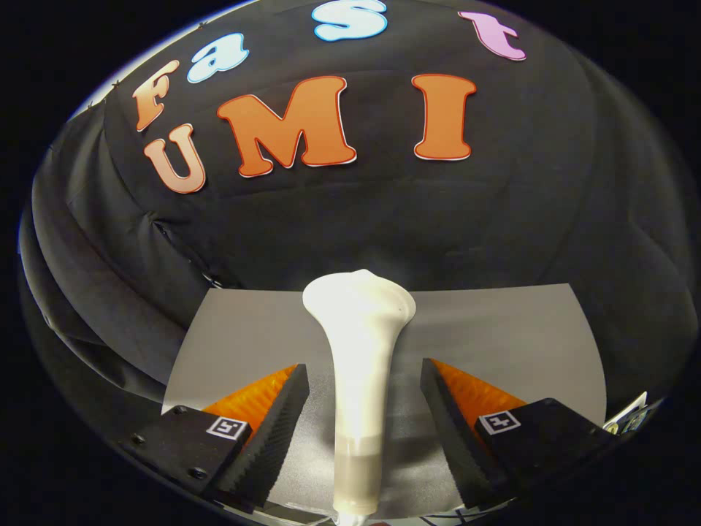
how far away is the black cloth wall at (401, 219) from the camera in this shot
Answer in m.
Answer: ~0.789 m
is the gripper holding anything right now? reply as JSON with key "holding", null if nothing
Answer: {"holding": null}
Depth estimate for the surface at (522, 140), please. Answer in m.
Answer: ~0.474 m
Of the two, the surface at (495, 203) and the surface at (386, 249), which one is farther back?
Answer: The surface at (386, 249)
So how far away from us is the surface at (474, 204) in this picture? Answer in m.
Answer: ~0.696 m
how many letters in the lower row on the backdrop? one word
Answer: Three
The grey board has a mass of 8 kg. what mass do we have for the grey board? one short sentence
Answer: The grey board has a mass of 8 kg.
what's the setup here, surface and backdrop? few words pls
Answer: Grey board, black cloth backdrop
